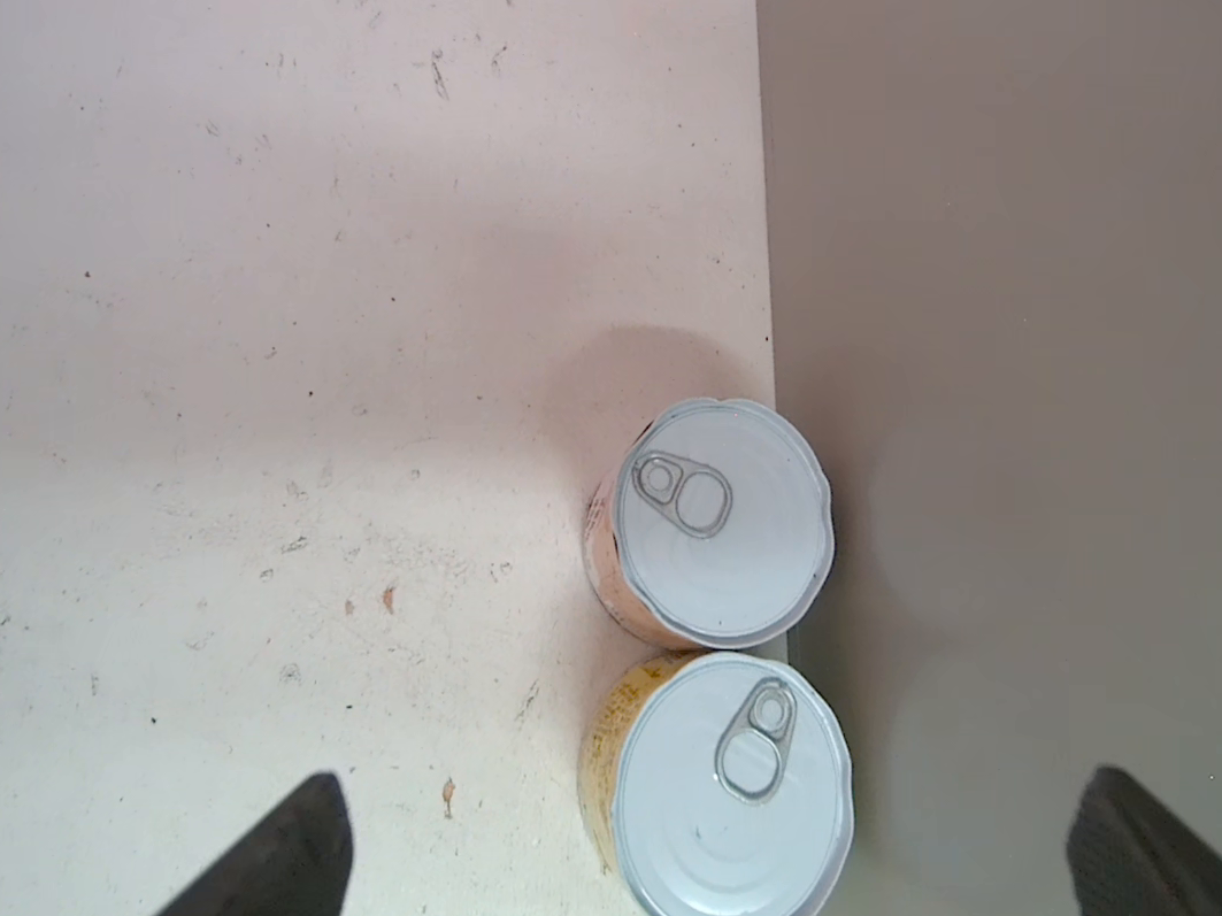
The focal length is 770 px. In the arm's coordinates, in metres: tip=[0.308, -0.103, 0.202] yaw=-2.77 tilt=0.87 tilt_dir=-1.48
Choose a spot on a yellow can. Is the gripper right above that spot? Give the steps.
Yellow can: pixel (727, 800)
Spot straight below the gripper: (527, 741)
Gap right in the image ≈ 0.051 m
Gap up in the image ≈ -0.012 m
Image right, in the arm's axes = (cos(yaw), sin(yaw)) = (cos(-2.77), sin(-2.77)) = (-0.932, -0.363)
Image up, in the arm's axes = (-sin(yaw), cos(yaw)) = (0.363, -0.932)
Move = gap right × image right + gap up × image up = 0.051 × (-0.932, -0.363) + (-0.012) × (0.363, -0.932) = (-0.052, -0.007) m
Target = tip + move = (0.308, -0.103) + (-0.052, -0.007) = (0.256, -0.110) m
Distance to move = √((-0.052)² + (-0.007)²) = 0.052 m
Lined up (within 0.02 m)? 0.052 ≥ 0.02, so no
